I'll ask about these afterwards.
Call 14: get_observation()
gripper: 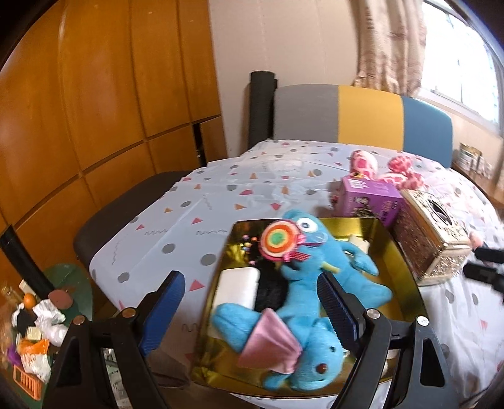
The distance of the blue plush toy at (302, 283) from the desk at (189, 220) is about 0.331 m.
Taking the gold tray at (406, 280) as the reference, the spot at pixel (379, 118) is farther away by 0.535 m.
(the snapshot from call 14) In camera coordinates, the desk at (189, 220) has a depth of 0.464 m.
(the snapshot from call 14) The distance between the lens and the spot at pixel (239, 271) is 0.242 m.
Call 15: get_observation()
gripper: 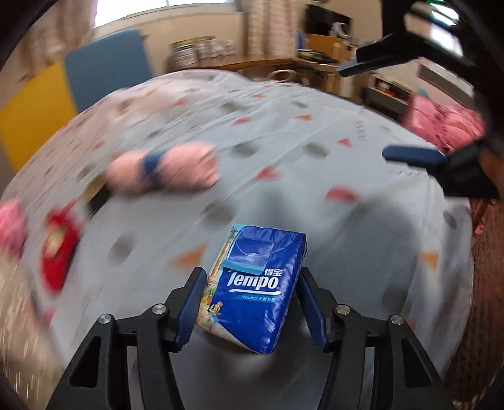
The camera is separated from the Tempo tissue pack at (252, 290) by 0.092 m.
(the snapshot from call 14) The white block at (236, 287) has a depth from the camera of 0.228 m.
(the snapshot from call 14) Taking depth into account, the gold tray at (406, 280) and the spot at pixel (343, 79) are 1.235 m apart.
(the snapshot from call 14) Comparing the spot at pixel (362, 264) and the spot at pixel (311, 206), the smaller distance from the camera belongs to the spot at pixel (362, 264).
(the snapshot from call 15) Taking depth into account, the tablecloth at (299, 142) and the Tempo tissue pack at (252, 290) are 0.210 m apart.
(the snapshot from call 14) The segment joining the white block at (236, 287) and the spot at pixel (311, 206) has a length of 0.290 m.
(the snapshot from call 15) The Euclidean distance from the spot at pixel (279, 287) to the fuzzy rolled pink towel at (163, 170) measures 0.143 m.
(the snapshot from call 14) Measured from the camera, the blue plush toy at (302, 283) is 0.226 m away.
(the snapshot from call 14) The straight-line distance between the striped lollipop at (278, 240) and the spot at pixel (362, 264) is 0.121 m.
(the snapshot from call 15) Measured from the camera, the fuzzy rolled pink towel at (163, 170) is 0.163 m away.
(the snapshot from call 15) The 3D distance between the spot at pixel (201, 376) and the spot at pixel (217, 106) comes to 0.369 m.
